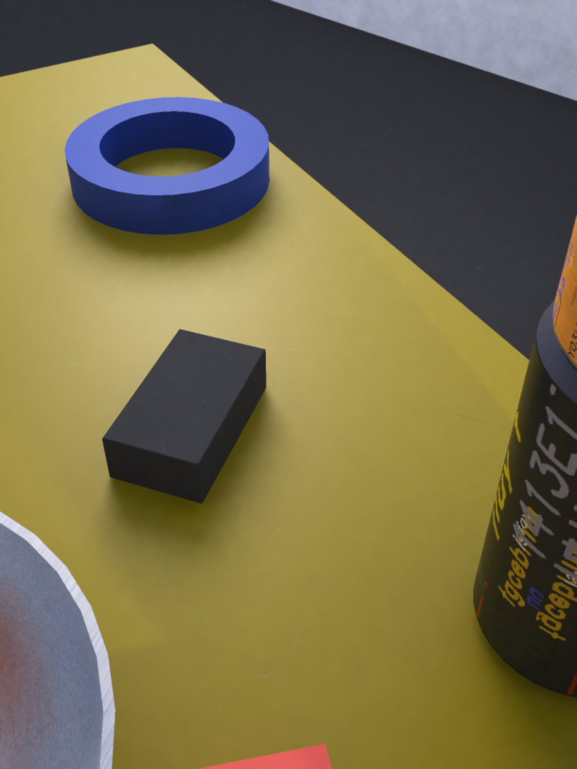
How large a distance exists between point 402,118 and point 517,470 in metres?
2.339

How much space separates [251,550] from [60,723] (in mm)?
95

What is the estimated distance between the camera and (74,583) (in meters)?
0.259

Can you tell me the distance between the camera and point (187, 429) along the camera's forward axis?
0.339m

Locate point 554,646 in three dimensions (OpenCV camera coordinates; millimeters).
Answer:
(80, 78, 267)

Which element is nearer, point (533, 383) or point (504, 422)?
point (533, 383)

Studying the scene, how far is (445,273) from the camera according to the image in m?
1.921

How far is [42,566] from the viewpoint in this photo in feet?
0.878

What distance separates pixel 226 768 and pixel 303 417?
0.576 ft

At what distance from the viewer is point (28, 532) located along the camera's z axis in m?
0.273

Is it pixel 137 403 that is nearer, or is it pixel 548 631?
pixel 548 631

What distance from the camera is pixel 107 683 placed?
236 mm

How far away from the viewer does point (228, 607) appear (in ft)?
1.012

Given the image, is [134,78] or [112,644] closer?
[112,644]

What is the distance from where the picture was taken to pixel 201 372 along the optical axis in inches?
14.30

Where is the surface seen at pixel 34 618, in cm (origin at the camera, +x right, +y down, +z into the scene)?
(-7.8, 7.1, 27.3)

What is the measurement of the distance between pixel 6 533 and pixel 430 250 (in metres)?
1.789

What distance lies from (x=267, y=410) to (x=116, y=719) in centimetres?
14.4

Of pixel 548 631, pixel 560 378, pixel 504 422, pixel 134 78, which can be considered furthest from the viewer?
pixel 134 78

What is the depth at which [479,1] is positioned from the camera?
2.573 m

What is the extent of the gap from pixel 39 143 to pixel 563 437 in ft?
1.403

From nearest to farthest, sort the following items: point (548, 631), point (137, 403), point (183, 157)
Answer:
point (548, 631)
point (137, 403)
point (183, 157)

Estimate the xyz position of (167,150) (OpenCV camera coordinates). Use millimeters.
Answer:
(-74, -142, 544)
